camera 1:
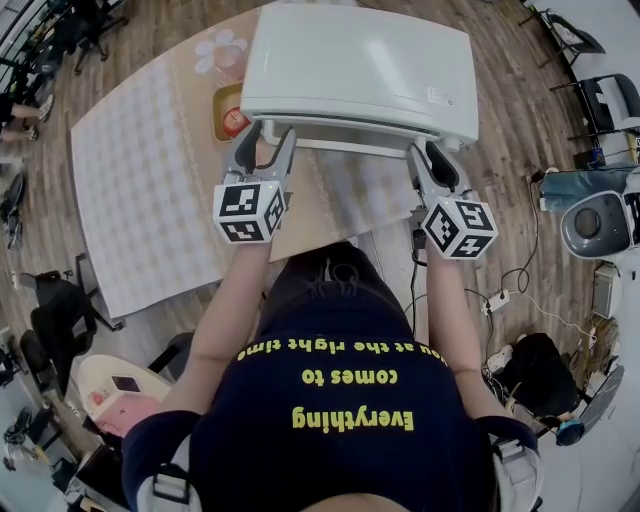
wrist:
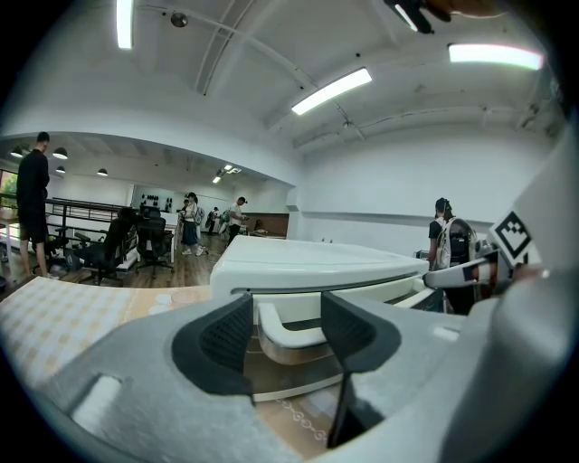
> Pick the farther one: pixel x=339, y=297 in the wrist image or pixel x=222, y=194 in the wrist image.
Pixel x=222, y=194 in the wrist image
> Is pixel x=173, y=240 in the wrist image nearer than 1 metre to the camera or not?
No
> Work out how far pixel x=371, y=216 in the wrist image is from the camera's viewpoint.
2.3 metres
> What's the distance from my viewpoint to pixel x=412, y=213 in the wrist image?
1.7 metres
